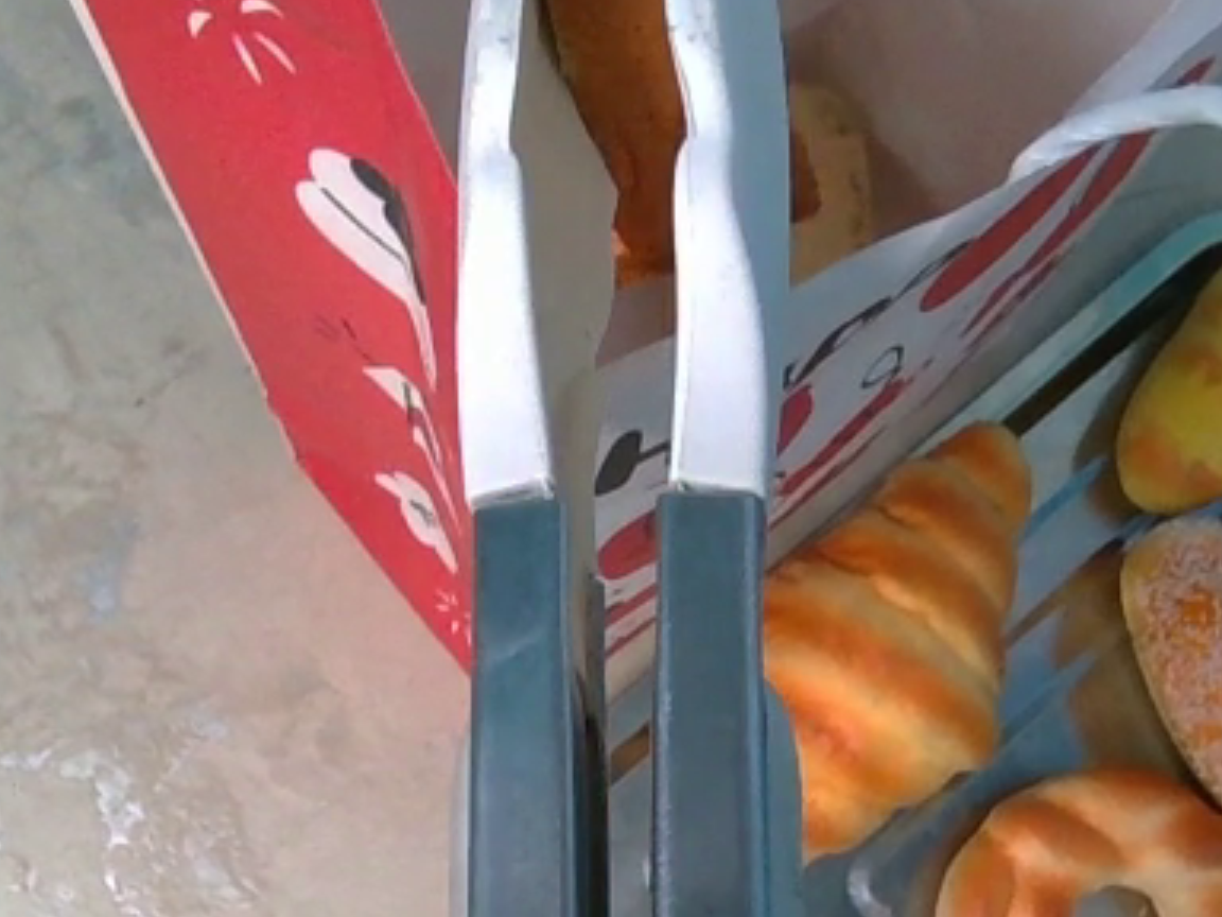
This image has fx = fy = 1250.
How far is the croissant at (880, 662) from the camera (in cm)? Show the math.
True size ≈ 11.2 cm
Edges: (855, 845), (909, 464)
Apparent size = √((909 − 855)² + (845 − 464)²) = 385 px
Distance = focal length × true size ÷ apparent size = 1250 × 11.2 ÷ 385 = 36.4 cm
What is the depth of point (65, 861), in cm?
35.9
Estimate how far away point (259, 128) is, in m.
0.178
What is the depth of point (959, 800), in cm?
38.7
